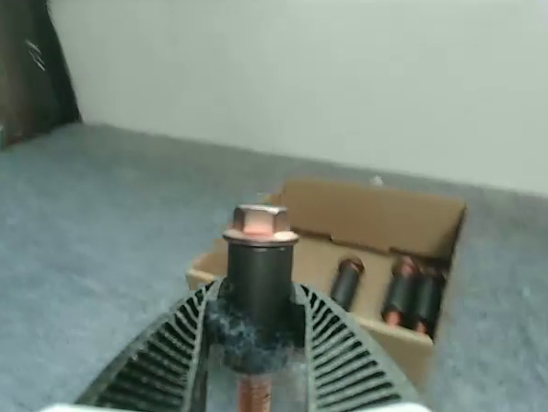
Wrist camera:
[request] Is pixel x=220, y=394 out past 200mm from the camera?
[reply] Yep
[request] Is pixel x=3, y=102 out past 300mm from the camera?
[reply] Yep
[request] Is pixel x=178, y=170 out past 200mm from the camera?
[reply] Yep
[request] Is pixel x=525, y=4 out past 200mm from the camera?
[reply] Yep
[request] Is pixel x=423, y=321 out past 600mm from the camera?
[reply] Nope
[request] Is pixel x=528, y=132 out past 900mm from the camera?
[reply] Nope
